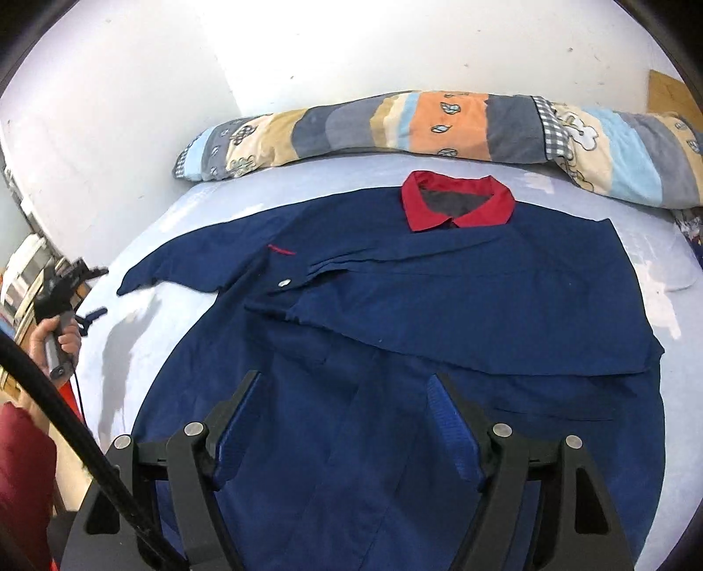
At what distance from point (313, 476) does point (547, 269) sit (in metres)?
0.28

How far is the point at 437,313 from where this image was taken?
8.97 inches

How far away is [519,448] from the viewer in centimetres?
5.8

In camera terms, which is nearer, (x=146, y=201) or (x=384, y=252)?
(x=384, y=252)

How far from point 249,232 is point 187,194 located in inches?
24.29

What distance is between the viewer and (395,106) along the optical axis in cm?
44.4

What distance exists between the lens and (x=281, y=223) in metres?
0.40

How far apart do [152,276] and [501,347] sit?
0.59 meters

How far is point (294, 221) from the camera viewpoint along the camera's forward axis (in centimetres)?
39.0

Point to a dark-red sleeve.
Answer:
(22, 474)

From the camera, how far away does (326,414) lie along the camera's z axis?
0.669 feet

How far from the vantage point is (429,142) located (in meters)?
0.43

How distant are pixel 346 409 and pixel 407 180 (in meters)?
0.33

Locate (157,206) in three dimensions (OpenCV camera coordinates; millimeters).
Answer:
(-676, -341, 762)

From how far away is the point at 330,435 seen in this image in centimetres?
19.4

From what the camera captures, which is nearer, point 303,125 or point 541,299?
point 541,299

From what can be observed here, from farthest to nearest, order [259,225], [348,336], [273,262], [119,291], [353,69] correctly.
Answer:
1. [353,69]
2. [119,291]
3. [259,225]
4. [273,262]
5. [348,336]

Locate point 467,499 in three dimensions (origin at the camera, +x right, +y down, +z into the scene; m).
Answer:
(0.083, 0.136, 0.135)
